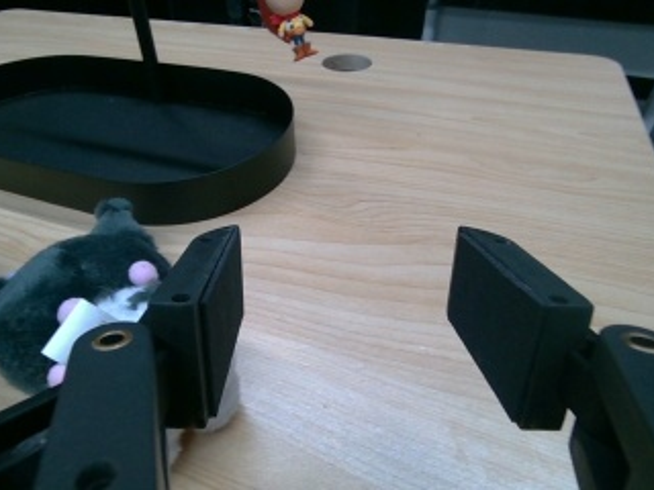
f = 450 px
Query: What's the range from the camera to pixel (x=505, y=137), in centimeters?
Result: 32.5 centimeters
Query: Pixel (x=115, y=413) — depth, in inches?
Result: 2.1 inches
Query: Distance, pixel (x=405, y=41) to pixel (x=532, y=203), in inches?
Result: 11.8 inches
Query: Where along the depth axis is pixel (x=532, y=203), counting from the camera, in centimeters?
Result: 26.6 centimeters
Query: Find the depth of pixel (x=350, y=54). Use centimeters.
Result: 45.9 centimeters
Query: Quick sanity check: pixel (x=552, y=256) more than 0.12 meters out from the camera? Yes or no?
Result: yes
